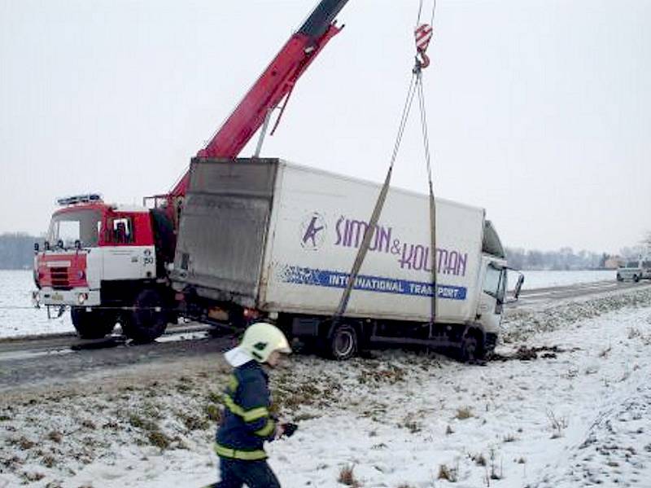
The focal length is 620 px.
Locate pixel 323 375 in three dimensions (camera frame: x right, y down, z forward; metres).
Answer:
(-0.04, 2.49, 11.62)

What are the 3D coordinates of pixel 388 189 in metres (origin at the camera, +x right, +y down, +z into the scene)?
(1.31, -1.13, 12.78)

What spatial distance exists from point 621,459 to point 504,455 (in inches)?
59.7

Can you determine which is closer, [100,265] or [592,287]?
[100,265]

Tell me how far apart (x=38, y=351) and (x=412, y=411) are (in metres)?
7.78

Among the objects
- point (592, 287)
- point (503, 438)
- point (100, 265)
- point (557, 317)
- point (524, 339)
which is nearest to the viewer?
point (503, 438)

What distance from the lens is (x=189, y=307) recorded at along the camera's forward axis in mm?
12859

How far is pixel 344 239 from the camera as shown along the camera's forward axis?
1211 centimetres

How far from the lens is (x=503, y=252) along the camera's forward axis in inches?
636

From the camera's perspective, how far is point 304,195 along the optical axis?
37.4 ft

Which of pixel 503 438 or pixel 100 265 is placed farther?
pixel 100 265

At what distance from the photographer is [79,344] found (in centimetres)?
1361

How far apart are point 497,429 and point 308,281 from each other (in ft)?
14.9

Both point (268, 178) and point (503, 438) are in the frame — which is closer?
point (503, 438)

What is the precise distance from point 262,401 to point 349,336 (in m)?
8.72

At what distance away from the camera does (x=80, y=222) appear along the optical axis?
13.6 m

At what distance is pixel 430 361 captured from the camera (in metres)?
14.6

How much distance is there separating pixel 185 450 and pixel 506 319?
57.7 ft

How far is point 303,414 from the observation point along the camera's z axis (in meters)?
9.52

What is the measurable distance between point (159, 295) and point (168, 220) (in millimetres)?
1848

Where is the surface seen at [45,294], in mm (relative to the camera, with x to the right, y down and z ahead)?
(-6246, 1124, 13727)

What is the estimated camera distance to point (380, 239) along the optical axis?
41.9ft

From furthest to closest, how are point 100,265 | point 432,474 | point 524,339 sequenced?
point 524,339 → point 100,265 → point 432,474
